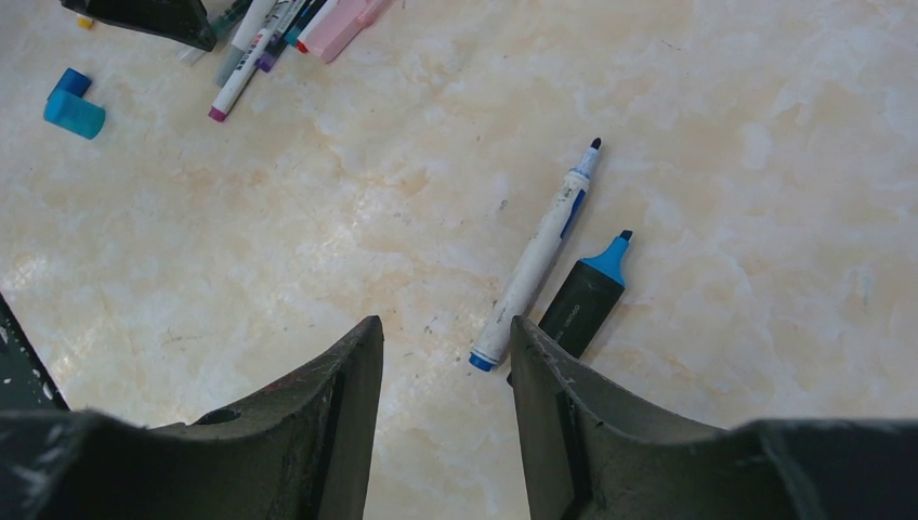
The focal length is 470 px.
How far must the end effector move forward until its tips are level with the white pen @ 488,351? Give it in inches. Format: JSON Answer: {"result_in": 1.7}
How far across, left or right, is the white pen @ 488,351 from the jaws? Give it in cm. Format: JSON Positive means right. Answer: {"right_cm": 1.9}
